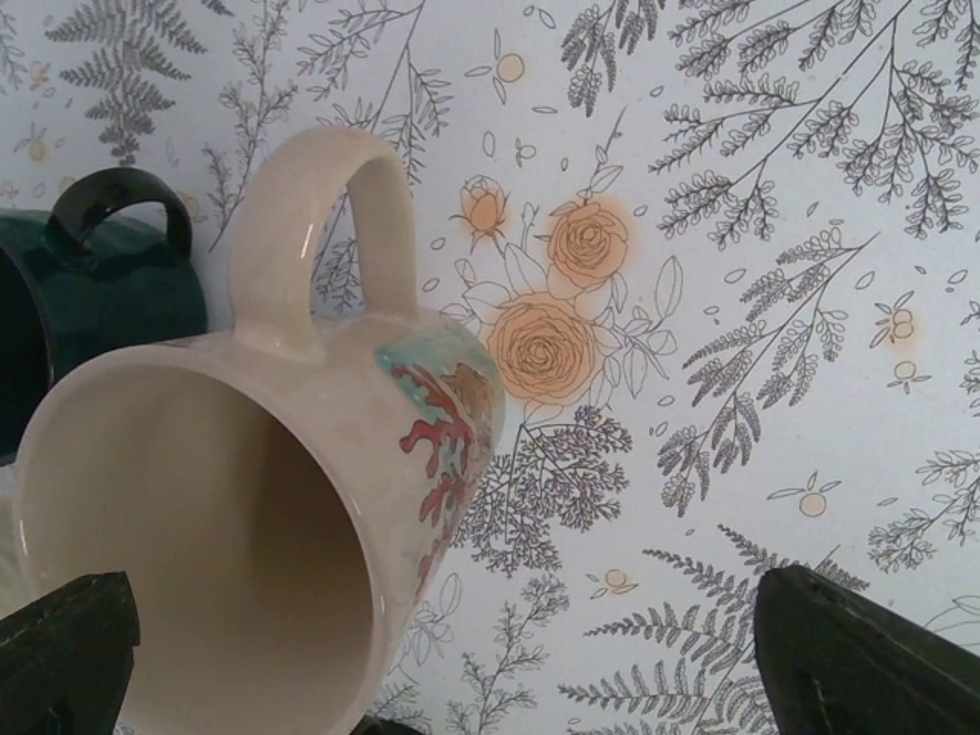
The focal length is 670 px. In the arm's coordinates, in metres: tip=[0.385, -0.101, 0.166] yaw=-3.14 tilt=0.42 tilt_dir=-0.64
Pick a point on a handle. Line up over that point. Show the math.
Handle: pixel (328, 160)
Spot straight below the gripper: (586, 382)
Gap right in the image: about -0.037 m
Gap up in the image: about 0.068 m
Image right, in the arm's axes = (cos(yaw), sin(yaw)) = (cos(-3.14), sin(-3.14)) = (-1.000, -0.002)
Image up, in the arm's axes = (-sin(yaw), cos(yaw)) = (0.002, -1.000)
Move = gap right * image right + gap up * image up = -0.037 * (-1.000, -0.002) + 0.068 * (0.002, -1.000) = (0.037, -0.068) m
Goal = tip + move = (0.385, -0.101) + (0.037, -0.068) = (0.422, -0.169) m
Length of the move = sqrt(0.037^2 + (-0.068)^2) = 0.077 m
Lined up before the move (within 0.02 m)? 0.077 >= 0.02, so no
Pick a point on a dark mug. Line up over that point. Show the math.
Dark mug: pixel (8, 291)
Spot straight below the gripper: (586, 382)
Gap right in the image: about -0.219 m
Gap up in the image: about 0.035 m
Image right, in the arm's axes = (cos(yaw), sin(yaw)) = (cos(-3.14), sin(-3.14)) = (-1.000, -0.002)
Image up, in the arm's axes = (-sin(yaw), cos(yaw)) = (0.002, -1.000)
Move = gap right * image right + gap up * image up = -0.219 * (-1.000, -0.002) + 0.035 * (0.002, -1.000) = (0.219, -0.035) m
Goal = tip + move = (0.385, -0.101) + (0.219, -0.035) = (0.604, -0.136) m
Length of the move = sqrt(0.219^2 + (-0.035)^2) = 0.222 m
Lined up before the move (within 0.02 m)? 0.222 >= 0.02, so no
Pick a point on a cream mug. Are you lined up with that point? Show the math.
Cream mug: pixel (251, 466)
Spot straight below the gripper: (586, 382)
Gap right in the image: about -0.089 m
Gap up in the image: about -0.015 m
Image right, in the arm's axes = (cos(yaw), sin(yaw)) = (cos(-3.14), sin(-3.14)) = (-1.000, -0.002)
Image up, in the arm's axes = (-sin(yaw), cos(yaw)) = (0.002, -1.000)
Move = gap right * image right + gap up * image up = -0.089 * (-1.000, -0.002) + (-0.015) * (0.002, -1.000) = (0.089, 0.015) m
Goal = tip + move = (0.385, -0.101) + (0.089, 0.015) = (0.474, -0.086) m
Length of the move = sqrt(0.089^2 + 0.015^2) = 0.090 m
Lined up (within 0.02 m)? 0.090 >= 0.02, so no
